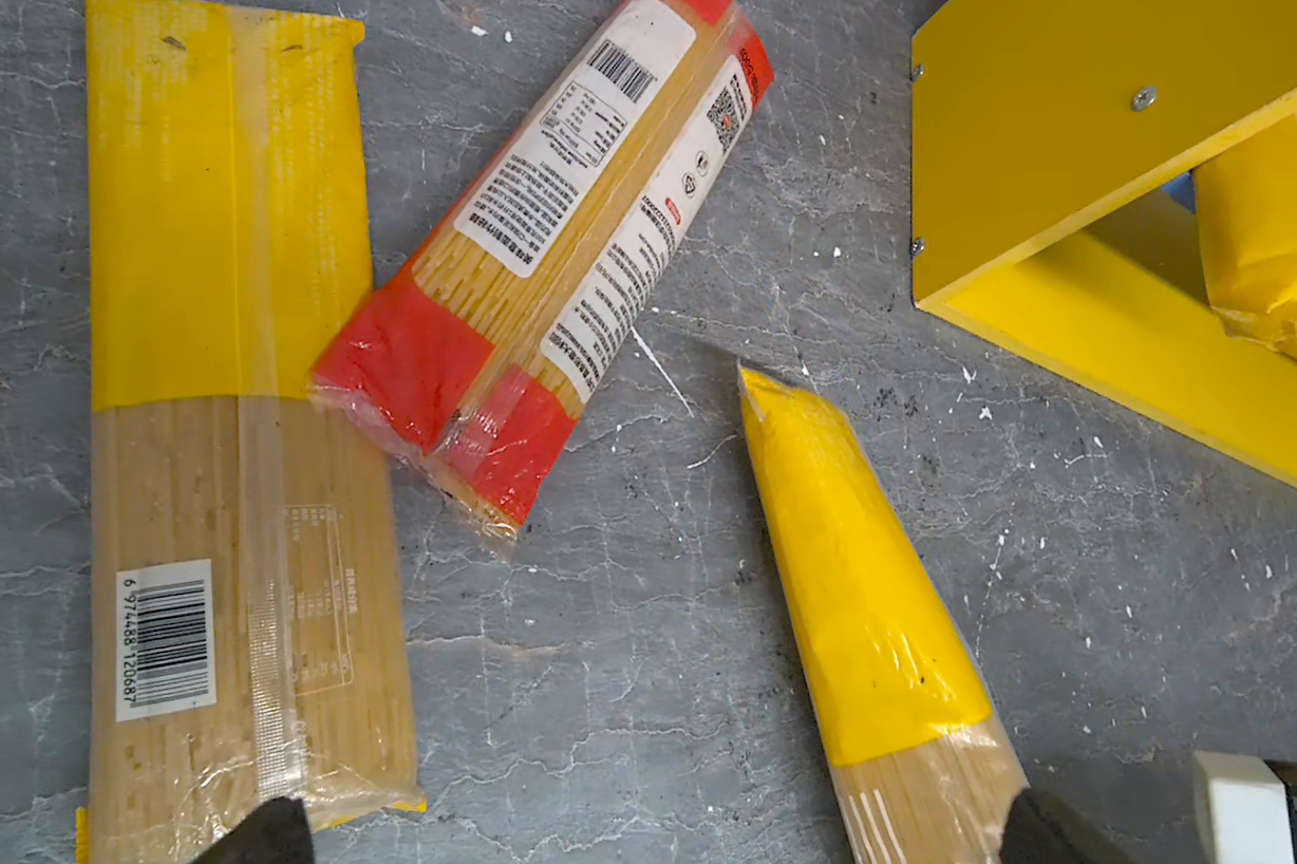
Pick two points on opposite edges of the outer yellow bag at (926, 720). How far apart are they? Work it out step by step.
True size ≈ 6.8 cm
Edges: (826, 749), (990, 702)
Size in pixels = √((990 − 826)² + (749 − 702)²) = 171 px
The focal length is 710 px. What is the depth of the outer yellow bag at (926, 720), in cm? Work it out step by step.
Distance from the camera = focal length × true size ÷ size in pixels = 710 × 6.8 ÷ 171 = 28.2 cm
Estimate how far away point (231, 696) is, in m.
0.203
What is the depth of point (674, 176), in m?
0.327
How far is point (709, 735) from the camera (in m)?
0.299
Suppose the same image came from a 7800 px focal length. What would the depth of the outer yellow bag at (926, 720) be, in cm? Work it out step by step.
Distance from the camera = focal length × true size ÷ size in pixels = 7800 × 6.8 ÷ 171 = 310.2 cm
